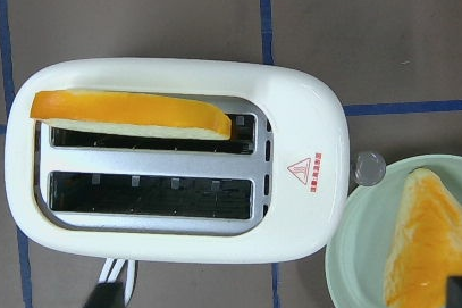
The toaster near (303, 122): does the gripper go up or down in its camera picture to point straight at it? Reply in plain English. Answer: The gripper should go up.
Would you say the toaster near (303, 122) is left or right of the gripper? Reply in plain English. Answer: Looks like right.
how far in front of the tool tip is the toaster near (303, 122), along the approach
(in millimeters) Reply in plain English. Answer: 173 mm.
